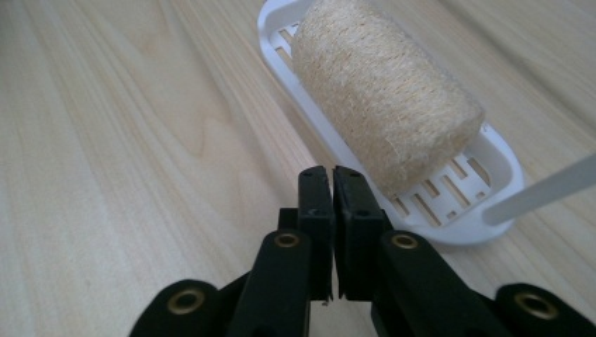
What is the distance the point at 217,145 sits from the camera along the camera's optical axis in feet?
0.508

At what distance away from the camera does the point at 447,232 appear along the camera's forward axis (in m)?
0.122

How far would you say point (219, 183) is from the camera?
5.77 inches

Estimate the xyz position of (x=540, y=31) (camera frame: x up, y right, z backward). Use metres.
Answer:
(0.084, 0.149, -0.186)

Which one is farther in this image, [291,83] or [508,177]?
[291,83]

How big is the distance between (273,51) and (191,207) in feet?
0.318

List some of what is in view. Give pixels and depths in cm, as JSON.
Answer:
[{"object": "thin white bar", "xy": [541, 190], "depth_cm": 9.4}, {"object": "white slotted tray", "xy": [492, 164], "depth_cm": 14.3}]

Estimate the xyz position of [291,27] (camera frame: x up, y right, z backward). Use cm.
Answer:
(8.5, -0.4, -18.4)

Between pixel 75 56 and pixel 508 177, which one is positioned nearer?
pixel 508 177

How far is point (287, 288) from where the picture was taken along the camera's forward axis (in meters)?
0.055

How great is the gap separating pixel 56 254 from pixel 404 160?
5.97 inches

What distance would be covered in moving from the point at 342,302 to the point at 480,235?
0.061 meters

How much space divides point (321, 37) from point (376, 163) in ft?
0.189

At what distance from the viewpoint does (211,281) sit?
12.9cm

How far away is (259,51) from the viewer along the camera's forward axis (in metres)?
0.179

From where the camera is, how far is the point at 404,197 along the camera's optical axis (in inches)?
5.60

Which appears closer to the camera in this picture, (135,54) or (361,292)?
(361,292)

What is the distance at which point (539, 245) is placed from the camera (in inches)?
5.32
